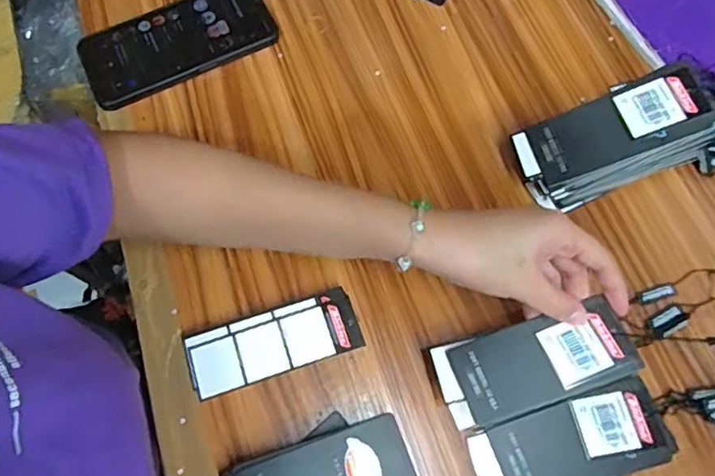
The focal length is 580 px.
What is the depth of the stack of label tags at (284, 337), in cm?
41.3
